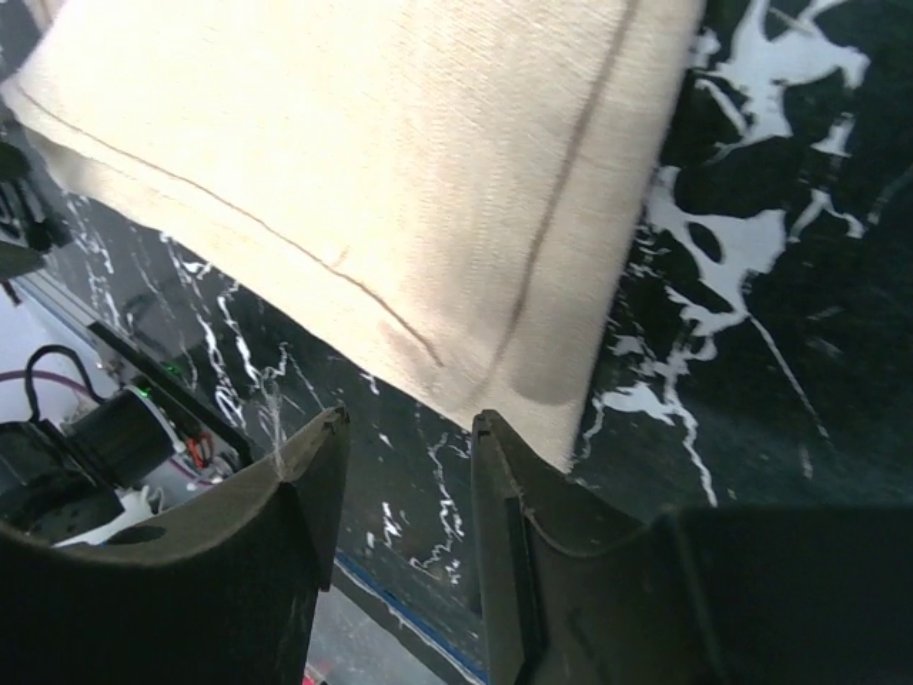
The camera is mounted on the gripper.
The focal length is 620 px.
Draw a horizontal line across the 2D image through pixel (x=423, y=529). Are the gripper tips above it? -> Yes.
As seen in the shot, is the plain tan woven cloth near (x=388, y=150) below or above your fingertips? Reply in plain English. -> The plain tan woven cloth near (x=388, y=150) appears above the fingertips in the shot.
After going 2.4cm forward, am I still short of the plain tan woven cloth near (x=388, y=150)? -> yes
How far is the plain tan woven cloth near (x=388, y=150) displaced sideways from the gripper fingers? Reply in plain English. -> Relative to the jaws, the side-to-side position of the plain tan woven cloth near (x=388, y=150) is 0.4cm to the left.
